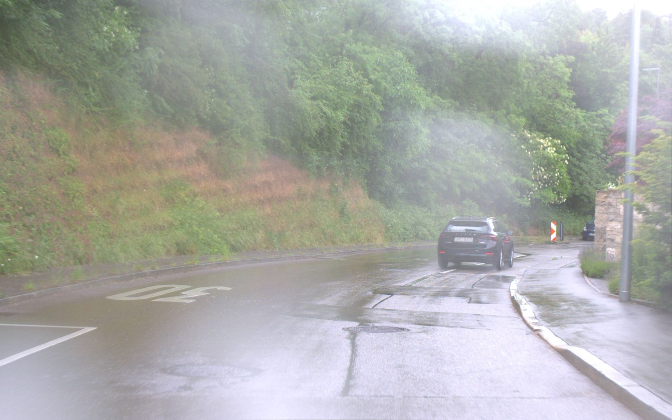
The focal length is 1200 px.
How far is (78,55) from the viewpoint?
2880 cm

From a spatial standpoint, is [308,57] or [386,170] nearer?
[308,57]

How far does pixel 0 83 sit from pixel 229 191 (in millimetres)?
13099

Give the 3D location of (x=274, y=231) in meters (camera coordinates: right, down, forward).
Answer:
(-1.90, 0.82, 38.38)

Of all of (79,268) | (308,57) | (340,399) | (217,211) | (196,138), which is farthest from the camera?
(308,57)

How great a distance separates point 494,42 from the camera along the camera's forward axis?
72339mm

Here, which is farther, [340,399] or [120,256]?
[120,256]

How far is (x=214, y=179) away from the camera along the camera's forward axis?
118 ft

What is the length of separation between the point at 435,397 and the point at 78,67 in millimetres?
21189

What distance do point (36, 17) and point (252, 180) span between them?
45.3 feet

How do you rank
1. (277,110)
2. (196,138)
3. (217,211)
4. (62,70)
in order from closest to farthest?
(62,70) < (217,211) < (196,138) < (277,110)

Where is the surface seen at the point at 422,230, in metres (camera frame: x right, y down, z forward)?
(4.02, 1.09, 53.92)

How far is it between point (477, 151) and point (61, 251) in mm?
43856

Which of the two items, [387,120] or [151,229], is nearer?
[151,229]

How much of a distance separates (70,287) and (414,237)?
35.4m

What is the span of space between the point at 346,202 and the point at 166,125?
552 inches

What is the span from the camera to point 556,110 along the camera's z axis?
74.6 m

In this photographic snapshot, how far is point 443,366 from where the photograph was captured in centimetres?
1115

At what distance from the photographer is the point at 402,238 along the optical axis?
5187 cm

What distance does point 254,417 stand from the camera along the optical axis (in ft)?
26.7

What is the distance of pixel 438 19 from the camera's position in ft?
210

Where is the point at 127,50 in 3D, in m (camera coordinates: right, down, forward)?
(-5.91, -4.42, 34.30)

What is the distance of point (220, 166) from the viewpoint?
122ft
